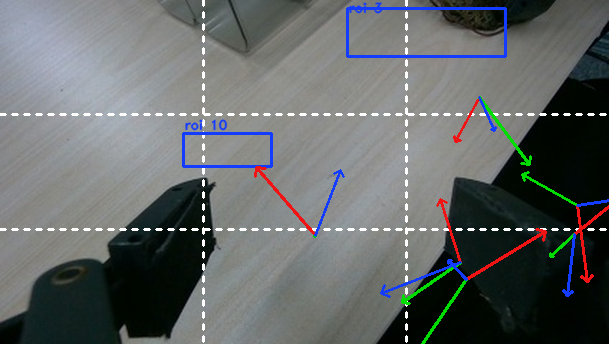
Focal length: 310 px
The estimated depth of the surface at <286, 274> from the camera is 13.1 centimeters.
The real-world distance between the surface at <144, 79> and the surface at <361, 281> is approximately 19.7 centimeters.
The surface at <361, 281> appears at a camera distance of 12.4 centimeters.
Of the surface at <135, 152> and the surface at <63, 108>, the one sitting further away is the surface at <63, 108>.
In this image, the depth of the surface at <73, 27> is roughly 27.4 centimeters.
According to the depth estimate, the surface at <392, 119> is 16.1 centimeters from the camera.
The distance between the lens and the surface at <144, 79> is 21.8 centimeters.
